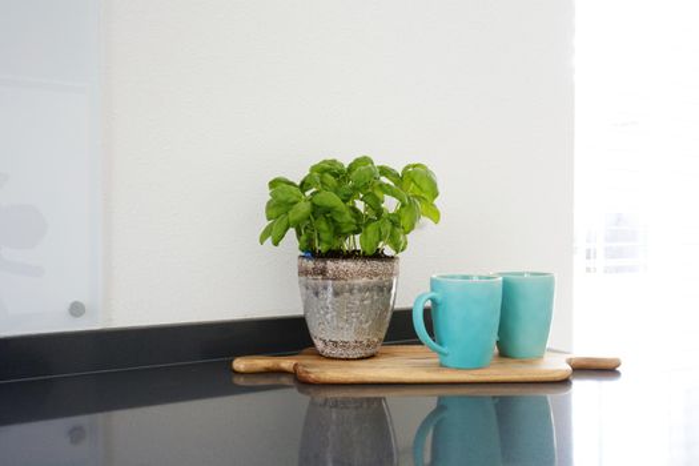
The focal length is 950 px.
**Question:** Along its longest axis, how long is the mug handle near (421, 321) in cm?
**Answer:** Roughly 6.8 centimetres

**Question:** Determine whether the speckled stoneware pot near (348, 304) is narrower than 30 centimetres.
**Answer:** Yes

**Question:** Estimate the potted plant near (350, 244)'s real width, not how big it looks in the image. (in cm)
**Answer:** Roughly 24.7 centimetres

